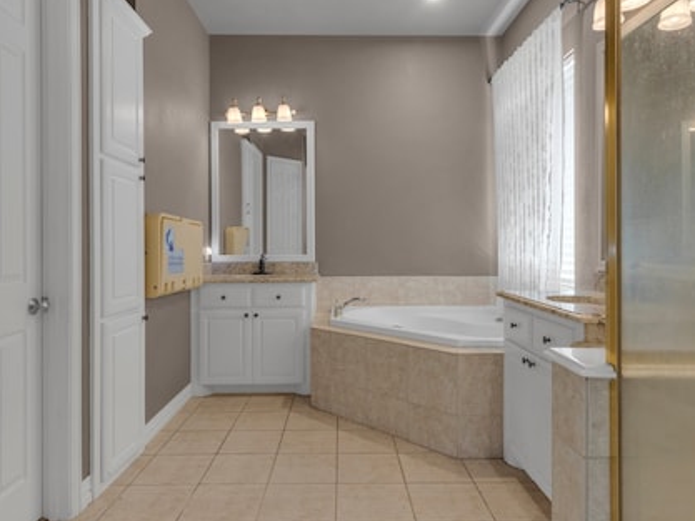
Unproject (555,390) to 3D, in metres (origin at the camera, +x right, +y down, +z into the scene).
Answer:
(0.56, 0.35, 1.55)

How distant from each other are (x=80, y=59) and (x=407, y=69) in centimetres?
281

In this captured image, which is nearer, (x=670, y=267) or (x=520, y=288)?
(x=670, y=267)

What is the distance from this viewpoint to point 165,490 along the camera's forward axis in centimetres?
254

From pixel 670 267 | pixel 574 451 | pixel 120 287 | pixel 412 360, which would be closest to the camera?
pixel 670 267

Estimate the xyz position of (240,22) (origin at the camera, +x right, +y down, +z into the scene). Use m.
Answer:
(-0.80, -1.79, 4.23)

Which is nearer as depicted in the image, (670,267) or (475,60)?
(670,267)

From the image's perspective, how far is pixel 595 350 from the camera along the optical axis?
5.06ft

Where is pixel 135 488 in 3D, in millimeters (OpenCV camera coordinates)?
(-932, 1003, 2554)

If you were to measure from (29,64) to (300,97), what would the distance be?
261cm

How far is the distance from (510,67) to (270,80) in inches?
71.9

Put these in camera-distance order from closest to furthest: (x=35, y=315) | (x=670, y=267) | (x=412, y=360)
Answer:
(x=670, y=267) → (x=35, y=315) → (x=412, y=360)

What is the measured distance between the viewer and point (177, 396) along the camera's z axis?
3721 mm

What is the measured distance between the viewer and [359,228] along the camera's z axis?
4.55 metres

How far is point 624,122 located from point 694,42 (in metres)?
0.28

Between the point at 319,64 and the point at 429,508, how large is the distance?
3.38m

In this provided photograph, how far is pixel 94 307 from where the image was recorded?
2.39 m

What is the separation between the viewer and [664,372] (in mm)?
1171

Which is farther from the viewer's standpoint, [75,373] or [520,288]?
[520,288]

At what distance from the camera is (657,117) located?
3.85 feet

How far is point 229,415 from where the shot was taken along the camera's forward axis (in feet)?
12.0

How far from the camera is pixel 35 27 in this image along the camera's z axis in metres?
2.12

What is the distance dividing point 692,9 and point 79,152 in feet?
6.81
